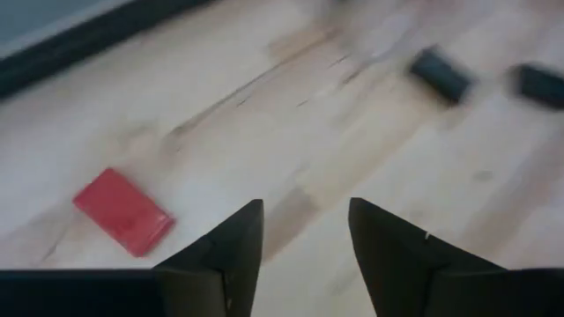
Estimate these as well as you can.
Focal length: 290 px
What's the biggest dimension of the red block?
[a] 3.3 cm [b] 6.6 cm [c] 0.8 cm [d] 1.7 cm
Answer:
b
